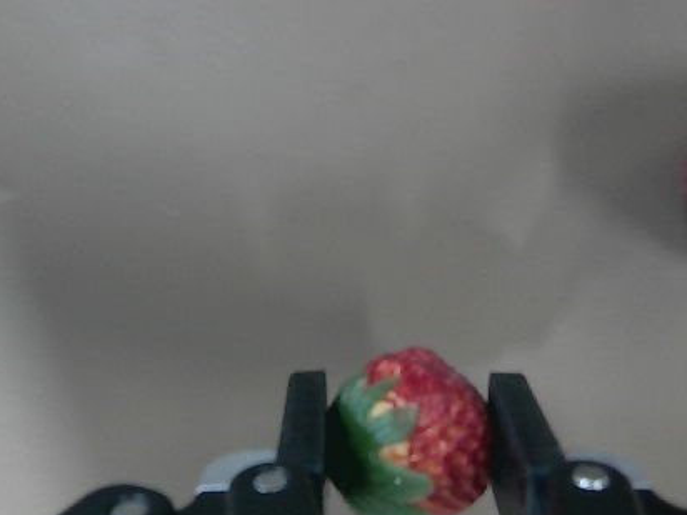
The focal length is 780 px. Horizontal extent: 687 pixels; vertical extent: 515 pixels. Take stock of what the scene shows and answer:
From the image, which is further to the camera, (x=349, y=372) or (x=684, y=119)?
(x=349, y=372)

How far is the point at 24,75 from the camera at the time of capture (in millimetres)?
152

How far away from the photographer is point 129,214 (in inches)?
6.44

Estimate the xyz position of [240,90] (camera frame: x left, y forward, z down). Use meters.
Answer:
(0.020, 0.153, -0.033)

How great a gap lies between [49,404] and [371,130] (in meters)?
0.099

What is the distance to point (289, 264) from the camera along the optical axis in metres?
0.168

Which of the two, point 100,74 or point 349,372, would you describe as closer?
point 100,74

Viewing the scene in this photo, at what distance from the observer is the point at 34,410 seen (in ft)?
0.602

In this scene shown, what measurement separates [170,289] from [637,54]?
0.107 m

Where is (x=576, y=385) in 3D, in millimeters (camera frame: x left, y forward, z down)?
(-53, 179, 29)

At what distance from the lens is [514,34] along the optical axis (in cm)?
14.7

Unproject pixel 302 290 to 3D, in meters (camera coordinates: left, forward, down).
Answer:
(0.009, 0.170, 0.007)

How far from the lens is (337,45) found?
149 millimetres

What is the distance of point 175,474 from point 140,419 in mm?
17

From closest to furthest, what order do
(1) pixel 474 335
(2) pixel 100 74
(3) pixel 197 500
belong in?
(3) pixel 197 500 → (2) pixel 100 74 → (1) pixel 474 335

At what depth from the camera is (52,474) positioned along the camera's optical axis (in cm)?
19.1

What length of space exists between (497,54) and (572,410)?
8.5cm

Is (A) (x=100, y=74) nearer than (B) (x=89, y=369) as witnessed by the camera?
Yes

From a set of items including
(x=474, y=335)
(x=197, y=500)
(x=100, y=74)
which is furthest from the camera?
(x=474, y=335)

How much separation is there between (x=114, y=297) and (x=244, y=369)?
0.033m

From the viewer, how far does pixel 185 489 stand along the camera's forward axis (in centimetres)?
19.2

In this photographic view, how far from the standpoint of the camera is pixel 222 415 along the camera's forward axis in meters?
0.184

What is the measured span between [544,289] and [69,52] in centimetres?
10.9
